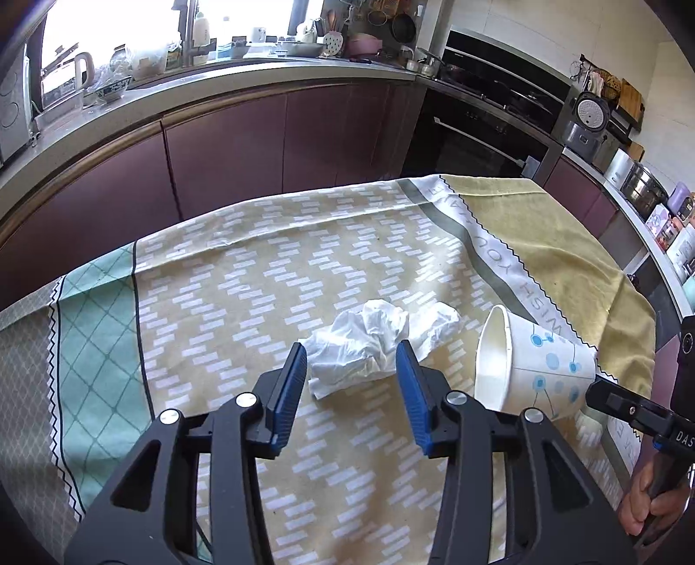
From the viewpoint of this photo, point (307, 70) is 55 centimeters away.
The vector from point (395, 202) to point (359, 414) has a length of 21 centimeters.
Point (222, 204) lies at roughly 57 centimeters from the camera.
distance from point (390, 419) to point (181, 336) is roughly 13 centimeters
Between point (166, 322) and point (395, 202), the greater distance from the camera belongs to point (395, 202).
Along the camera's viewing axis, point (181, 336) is 14 centimeters out.
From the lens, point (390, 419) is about 14 centimeters away.
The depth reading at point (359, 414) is 13 centimeters.
